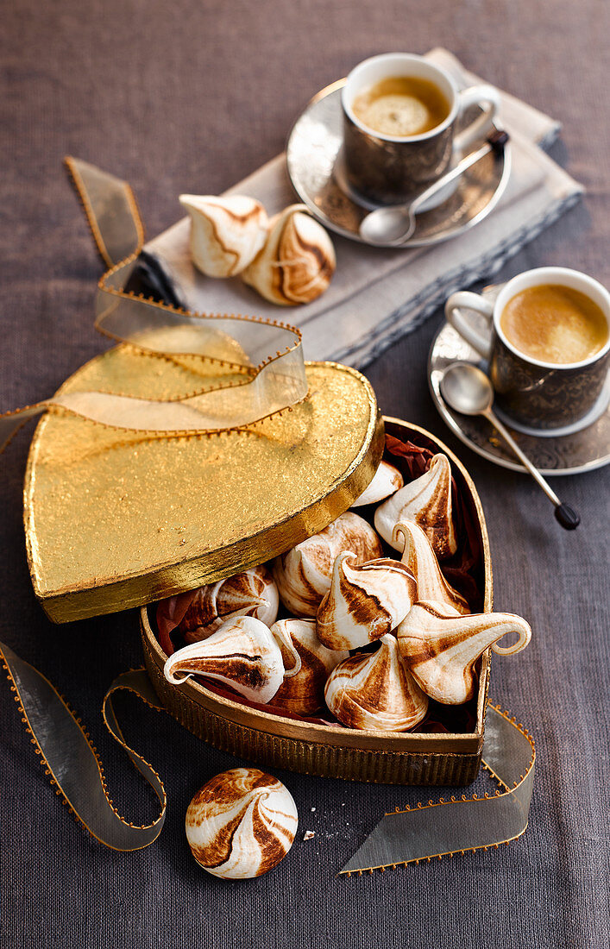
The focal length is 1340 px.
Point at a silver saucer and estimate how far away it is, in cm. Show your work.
Position in the image: (347, 211)
Opposite edges: (286, 151), (492, 210)
Size in pixels = sqrt((492 - 286)**2 + (210 - 151)**2) = 214 px
Actual size ~ 11.6 cm
Depth = focal length * actual size / size in pixels = 1340 * 11.6 / 214 = 72.6 cm
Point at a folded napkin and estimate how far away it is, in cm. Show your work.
Position in the image: (377, 273)
Opposite edges: (198, 311), (574, 181)
Size in pixels = sqrt((574 - 198)**2 + (311 - 181)**2) = 398 px
Actual size ~ 21.3 cm
Depth = focal length * actual size / size in pixels = 1340 * 21.3 / 398 = 71.7 cm
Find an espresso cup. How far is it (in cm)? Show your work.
Position in the image: (411, 152)
Opposite edges: (347, 182), (492, 85)
Size in pixels = sqrt((492 - 347)**2 + (182 - 85)**2) = 174 px
Actual size ~ 9.1 cm
Depth = focal length * actual size / size in pixels = 1340 * 9.1 / 174 = 70.1 cm
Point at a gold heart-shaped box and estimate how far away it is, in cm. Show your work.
Position in the image: (221, 531)
Opposite edges: (62, 387), (475, 775)
Size in pixels = sqrt((475 - 62)**2 + (775 - 387)**2) = 567 px
Actual size ~ 25.2 cm
Depth = focal length * actual size / size in pixels = 1340 * 25.2 / 567 = 59.6 cm
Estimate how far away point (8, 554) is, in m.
0.666
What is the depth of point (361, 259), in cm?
72.0
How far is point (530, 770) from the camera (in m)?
0.598
